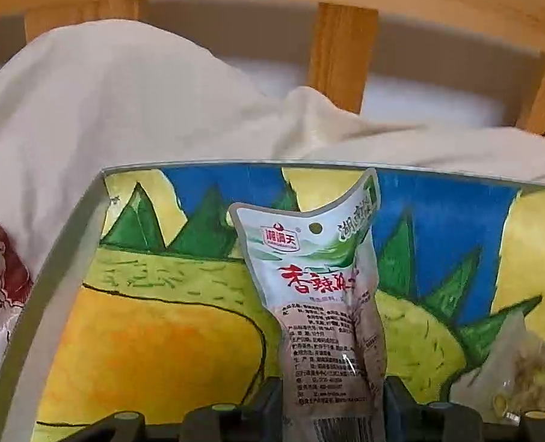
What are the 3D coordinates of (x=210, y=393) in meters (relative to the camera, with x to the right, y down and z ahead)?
(-0.032, 0.082, 0.203)

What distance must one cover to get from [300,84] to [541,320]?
0.857 feet

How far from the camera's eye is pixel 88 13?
1.085 feet

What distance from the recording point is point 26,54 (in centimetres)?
28.5

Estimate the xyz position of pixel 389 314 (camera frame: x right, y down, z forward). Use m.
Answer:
(0.063, 0.050, 0.230)

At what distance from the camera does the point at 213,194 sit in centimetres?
28.2

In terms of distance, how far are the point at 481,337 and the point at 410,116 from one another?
0.749 ft

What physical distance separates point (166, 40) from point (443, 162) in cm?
21.7

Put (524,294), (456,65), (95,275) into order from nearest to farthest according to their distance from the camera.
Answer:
(524,294)
(95,275)
(456,65)

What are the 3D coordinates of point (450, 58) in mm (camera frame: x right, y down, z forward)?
(146, -144, 342)

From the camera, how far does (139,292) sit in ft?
0.815

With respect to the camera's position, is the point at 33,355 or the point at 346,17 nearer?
the point at 33,355

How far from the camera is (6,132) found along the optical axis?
10.52 inches

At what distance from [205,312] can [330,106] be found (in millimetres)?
187

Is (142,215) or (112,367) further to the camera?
(142,215)

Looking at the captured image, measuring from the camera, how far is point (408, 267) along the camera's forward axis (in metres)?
0.253

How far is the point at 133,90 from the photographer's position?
0.302 m

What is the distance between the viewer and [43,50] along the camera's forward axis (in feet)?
0.939

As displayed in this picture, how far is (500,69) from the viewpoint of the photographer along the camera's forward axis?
33.7 cm

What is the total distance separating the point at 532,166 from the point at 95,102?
0.315 meters

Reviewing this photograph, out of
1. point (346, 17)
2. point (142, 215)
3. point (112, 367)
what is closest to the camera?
point (112, 367)

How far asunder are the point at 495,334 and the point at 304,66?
25.6cm

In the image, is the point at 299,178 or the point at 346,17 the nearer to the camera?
the point at 299,178
